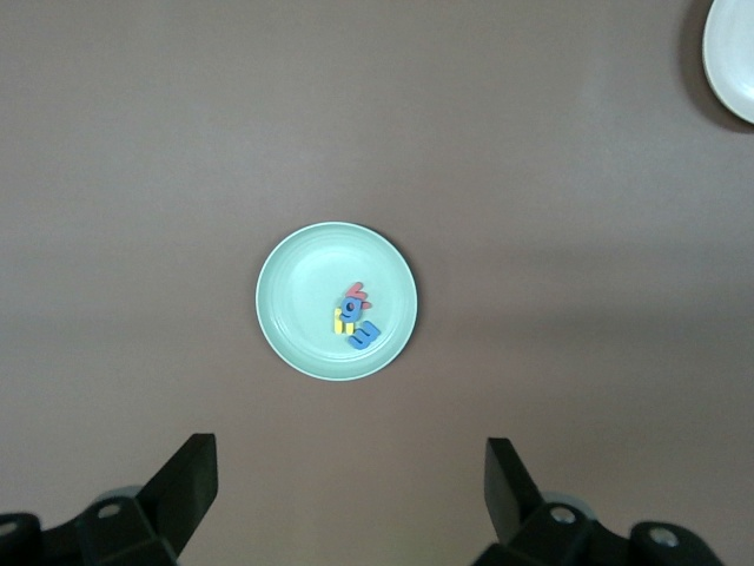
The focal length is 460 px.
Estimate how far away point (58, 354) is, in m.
0.618
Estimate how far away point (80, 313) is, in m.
0.606
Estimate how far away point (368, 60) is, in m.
0.536
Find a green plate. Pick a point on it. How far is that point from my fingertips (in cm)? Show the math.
Where the fingertips would meet: at (352, 460), depth ≈ 16.4 cm
Green plate: at (308, 296), depth ≈ 58.5 cm
Forward = object depth - fingertip depth = 58.5 - 16.4 = 42.1 cm
Right of the fingertips ≈ -8.2 cm
Down from the fingertips ≈ -5.1 cm
Total distance = √(forward² + right² + down²) = √(42.1² + (-8.2)² + (-5.1)²) = 43.2 cm
